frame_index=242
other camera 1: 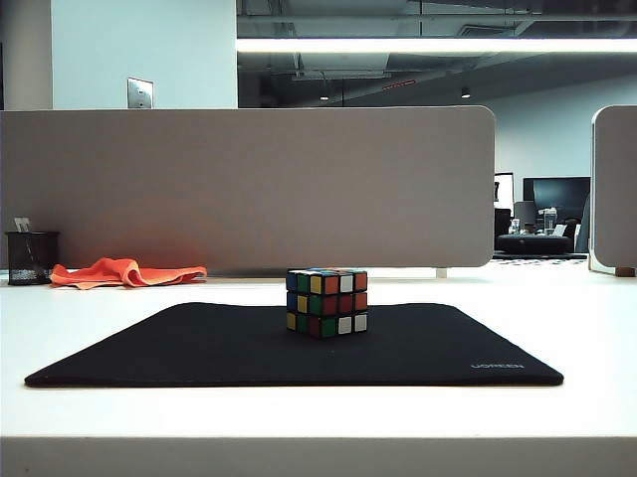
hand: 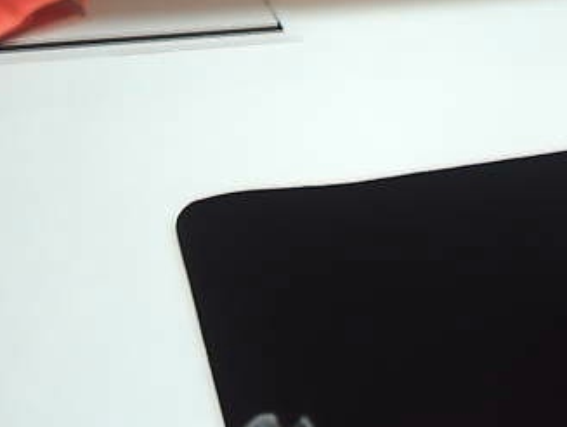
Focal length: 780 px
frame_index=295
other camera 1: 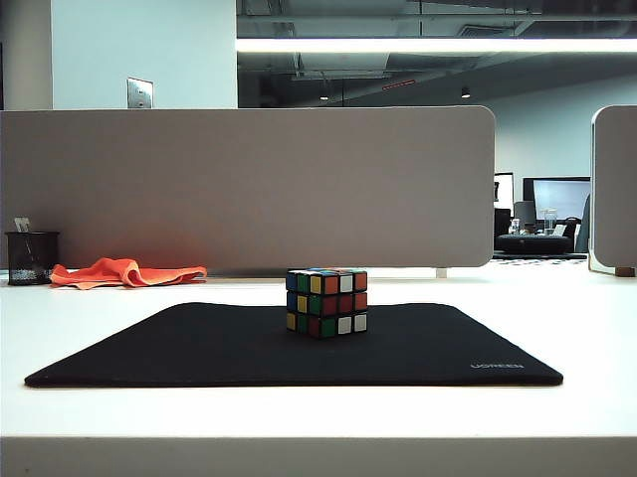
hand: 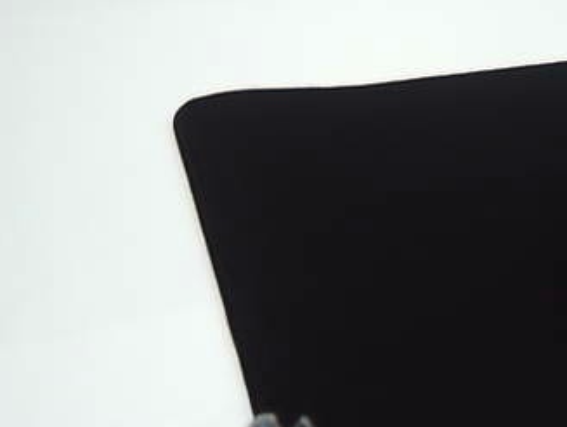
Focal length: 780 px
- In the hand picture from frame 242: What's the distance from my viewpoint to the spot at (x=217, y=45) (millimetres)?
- 586 mm
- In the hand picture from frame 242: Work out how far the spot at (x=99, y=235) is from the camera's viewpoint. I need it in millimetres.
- 411 mm
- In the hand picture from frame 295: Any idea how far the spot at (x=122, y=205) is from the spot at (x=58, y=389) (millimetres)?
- 93 mm
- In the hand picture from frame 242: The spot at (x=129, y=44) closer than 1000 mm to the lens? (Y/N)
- Y
